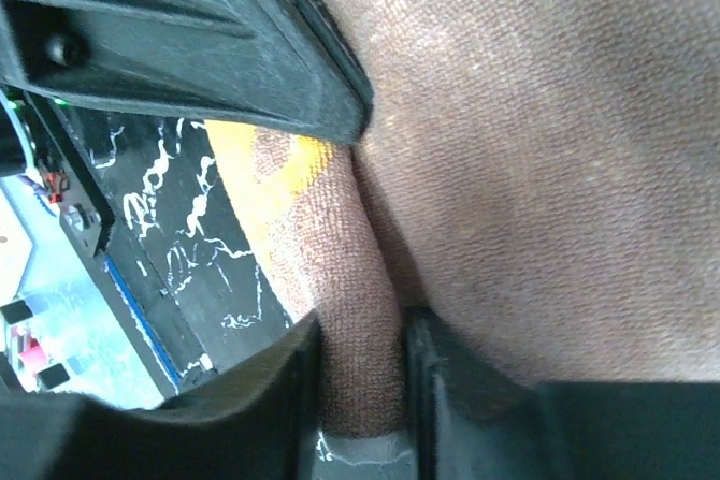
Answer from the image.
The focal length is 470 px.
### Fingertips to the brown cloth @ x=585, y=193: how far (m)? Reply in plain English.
Right now, the brown cloth @ x=585, y=193 is 0.078 m from the gripper tips.

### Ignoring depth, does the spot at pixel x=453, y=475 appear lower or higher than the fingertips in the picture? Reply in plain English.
The spot at pixel x=453, y=475 is lower in the picture.

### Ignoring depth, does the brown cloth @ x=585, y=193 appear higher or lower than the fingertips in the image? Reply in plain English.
The brown cloth @ x=585, y=193 is higher in the image.

